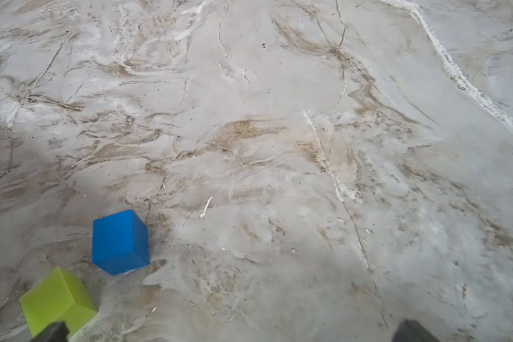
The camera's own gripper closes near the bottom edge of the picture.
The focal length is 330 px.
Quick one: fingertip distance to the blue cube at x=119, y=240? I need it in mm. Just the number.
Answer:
154
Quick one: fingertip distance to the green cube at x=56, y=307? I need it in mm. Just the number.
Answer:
166
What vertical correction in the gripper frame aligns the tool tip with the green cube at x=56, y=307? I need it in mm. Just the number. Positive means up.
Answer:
-91
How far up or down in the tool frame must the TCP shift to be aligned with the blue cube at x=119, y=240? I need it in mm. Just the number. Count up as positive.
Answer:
-68
